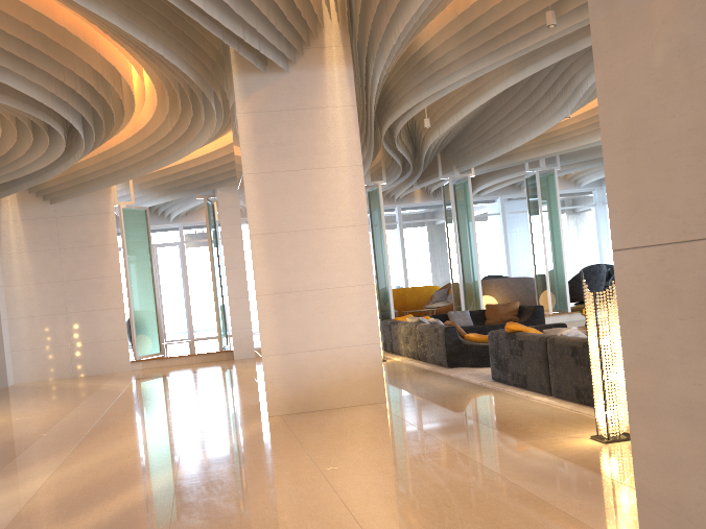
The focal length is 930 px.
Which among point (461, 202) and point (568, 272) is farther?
point (568, 272)

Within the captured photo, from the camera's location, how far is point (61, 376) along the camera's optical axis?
18.6 meters

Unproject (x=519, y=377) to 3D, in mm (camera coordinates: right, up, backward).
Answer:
(1716, -1163, -9487)

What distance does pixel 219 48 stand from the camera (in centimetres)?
981

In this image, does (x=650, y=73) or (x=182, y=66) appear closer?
(x=650, y=73)

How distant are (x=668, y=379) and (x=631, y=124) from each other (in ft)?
1.06

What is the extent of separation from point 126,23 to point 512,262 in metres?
21.4

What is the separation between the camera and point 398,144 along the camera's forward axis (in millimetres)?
16005

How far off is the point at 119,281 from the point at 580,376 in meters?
12.9

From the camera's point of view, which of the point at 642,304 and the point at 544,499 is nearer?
the point at 642,304

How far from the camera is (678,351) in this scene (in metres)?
1.11

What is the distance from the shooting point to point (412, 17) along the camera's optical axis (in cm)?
861

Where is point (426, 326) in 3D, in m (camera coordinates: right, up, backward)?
(1.07, -0.90, -13.44)

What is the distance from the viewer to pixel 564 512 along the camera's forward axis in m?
4.60

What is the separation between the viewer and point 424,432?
295 inches

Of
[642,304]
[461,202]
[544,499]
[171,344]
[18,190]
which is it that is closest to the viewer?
[642,304]

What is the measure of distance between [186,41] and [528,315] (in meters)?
9.42

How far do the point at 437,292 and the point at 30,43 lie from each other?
53.1 feet

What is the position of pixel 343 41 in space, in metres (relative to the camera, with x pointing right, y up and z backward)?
(-0.10, 2.32, -9.75)

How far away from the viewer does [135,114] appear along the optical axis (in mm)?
13622

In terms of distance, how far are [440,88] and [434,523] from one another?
744 cm

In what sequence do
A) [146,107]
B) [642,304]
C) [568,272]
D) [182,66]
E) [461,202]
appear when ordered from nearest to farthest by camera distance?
[642,304] < [182,66] < [146,107] < [461,202] < [568,272]

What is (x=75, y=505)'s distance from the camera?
6015 millimetres
